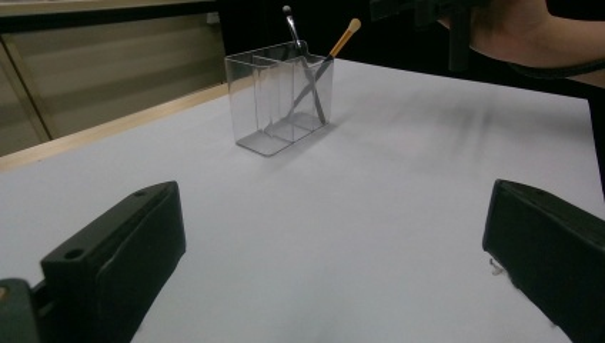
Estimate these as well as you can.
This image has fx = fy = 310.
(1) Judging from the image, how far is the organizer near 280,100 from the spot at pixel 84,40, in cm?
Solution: Roughly 135.3 centimeters
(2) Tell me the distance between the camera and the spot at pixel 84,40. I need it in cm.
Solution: Roughly 125.6 centimeters
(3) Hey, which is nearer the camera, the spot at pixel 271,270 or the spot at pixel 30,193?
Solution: The spot at pixel 271,270
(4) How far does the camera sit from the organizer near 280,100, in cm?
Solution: Roughly 32.5 centimeters
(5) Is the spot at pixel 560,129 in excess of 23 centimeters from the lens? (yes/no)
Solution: Yes
